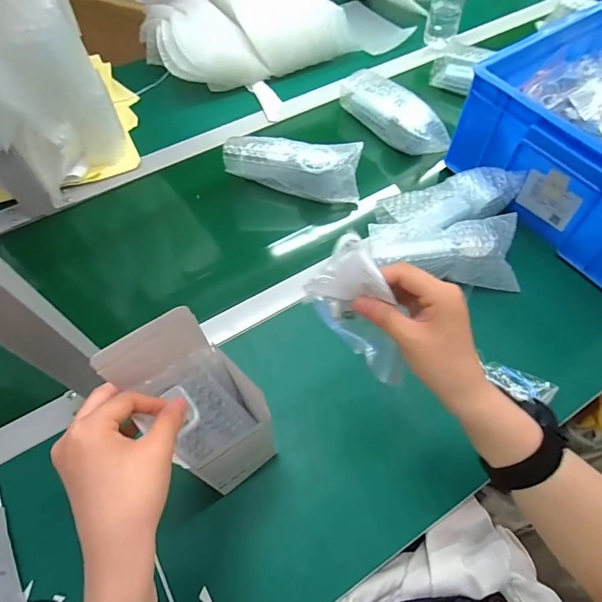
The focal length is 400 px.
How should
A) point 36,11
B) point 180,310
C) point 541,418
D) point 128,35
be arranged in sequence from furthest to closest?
point 128,35, point 36,11, point 541,418, point 180,310

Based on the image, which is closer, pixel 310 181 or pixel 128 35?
pixel 310 181

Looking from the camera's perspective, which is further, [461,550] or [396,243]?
[396,243]

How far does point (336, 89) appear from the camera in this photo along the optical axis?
72.7 centimetres

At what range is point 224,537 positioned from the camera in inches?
16.31

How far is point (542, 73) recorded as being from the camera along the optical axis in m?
0.609

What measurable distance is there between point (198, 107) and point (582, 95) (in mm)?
639

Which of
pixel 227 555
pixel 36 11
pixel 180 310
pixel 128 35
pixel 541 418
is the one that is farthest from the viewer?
pixel 128 35

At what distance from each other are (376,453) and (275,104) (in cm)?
63.3

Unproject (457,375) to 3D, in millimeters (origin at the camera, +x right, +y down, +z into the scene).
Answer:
(110, 53, 284)

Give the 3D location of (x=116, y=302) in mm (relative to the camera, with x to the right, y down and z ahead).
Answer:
(-387, 4, 845)

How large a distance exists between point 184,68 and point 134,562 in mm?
744

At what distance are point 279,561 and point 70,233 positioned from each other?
0.595 metres

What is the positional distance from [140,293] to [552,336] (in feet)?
2.616

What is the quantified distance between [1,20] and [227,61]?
14.88 inches

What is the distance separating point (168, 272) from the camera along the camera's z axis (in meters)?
0.929

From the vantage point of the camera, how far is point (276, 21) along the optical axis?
2.414ft

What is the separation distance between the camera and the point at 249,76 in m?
0.775

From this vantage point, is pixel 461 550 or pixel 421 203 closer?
pixel 461 550

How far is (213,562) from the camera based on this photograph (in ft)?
1.318

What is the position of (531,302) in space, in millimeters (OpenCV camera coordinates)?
(363, 3, 634)

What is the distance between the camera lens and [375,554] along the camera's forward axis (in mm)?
412

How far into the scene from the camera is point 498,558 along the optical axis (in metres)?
0.414
